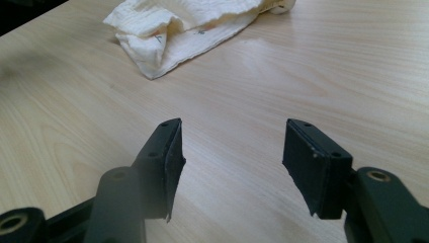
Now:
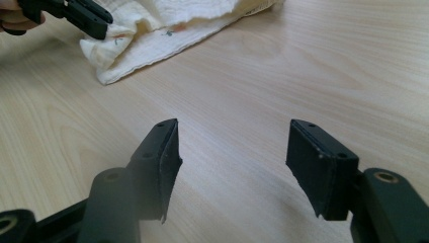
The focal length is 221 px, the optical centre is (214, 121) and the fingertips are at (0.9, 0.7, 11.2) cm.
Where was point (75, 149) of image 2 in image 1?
[68, 163]
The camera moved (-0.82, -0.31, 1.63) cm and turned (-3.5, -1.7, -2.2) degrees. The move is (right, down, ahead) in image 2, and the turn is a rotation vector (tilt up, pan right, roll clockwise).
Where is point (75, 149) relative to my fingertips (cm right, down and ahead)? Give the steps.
Same point in image 1: (68, 163)
Lens distortion: small
Corrected for the turn = (68, 163) rotated by (3.5, 1.7, 2.2) degrees = (77, 143)
Parallax in y = 143 - 149 = -6 px, too small to triangulate
Estimated depth: about 18.1 cm
Right of the camera = (x - centre x) * depth / focal length = (75 - 214) * 18.1 / 221 = -11.4 cm
Down from the camera = (y - centre y) * depth / focal length = (149 - 121) * 18.1 / 221 = 2.3 cm
From the fingertips = (right, down, depth) - fingertips = (-11.4, 2.3, 18.1) - (0.9, 0.7, 11.2) = (-12.3, 1.6, 6.9) cm
Between the fingers? no
